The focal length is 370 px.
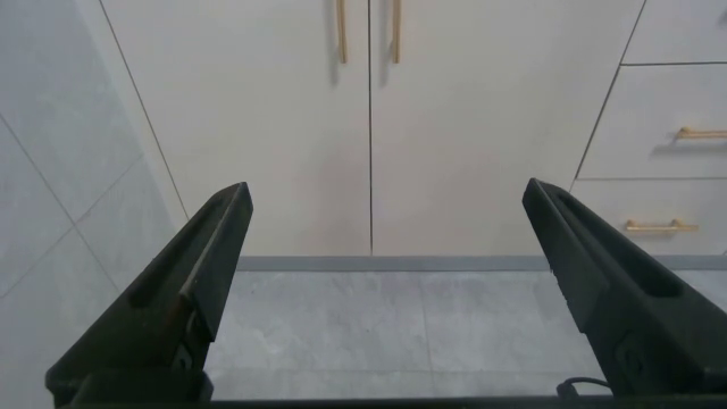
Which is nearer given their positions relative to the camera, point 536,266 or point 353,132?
point 353,132

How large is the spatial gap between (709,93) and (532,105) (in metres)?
0.301

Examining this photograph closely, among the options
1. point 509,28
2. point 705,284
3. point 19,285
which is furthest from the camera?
point 705,284

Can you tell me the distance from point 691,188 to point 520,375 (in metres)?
0.527

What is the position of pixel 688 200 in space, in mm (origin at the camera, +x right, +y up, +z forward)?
(701, 16, 780)

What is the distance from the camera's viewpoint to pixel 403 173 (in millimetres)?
745

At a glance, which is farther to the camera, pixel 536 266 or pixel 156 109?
pixel 536 266

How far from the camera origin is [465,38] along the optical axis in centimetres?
57.7

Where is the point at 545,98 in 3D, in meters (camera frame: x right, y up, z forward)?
(0.320, 0.191, 0.639)

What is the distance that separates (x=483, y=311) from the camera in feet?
2.953

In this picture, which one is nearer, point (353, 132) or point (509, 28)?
point (509, 28)

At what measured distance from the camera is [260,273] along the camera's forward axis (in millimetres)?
1014

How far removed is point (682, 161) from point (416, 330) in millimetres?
645

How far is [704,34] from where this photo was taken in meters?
0.570

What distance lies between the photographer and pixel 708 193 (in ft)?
2.519

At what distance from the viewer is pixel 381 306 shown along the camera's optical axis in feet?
3.032

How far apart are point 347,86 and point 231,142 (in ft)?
0.812

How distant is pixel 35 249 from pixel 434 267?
2.680ft

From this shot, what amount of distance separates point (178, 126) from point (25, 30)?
24.1 centimetres

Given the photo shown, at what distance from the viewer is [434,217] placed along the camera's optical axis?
2.698 ft

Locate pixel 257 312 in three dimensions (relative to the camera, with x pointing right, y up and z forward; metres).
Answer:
(-0.257, -0.259, 0.912)

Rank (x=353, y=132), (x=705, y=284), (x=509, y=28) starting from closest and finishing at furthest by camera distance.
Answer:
(x=509, y=28) → (x=353, y=132) → (x=705, y=284)

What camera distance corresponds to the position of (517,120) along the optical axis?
2.184 ft
